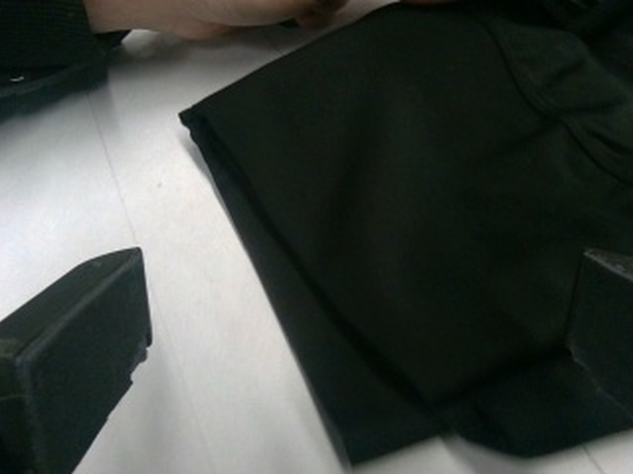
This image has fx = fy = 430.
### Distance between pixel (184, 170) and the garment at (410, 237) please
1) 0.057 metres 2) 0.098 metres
2

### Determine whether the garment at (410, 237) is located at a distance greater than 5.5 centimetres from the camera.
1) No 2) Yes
2

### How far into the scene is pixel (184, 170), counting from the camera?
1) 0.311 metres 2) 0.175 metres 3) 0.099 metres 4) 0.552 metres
2

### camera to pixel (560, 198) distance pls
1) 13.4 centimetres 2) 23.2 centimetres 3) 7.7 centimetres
1

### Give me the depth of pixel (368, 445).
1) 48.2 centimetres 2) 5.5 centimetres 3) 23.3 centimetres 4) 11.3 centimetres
4

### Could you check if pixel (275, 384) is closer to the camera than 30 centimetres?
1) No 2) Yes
2

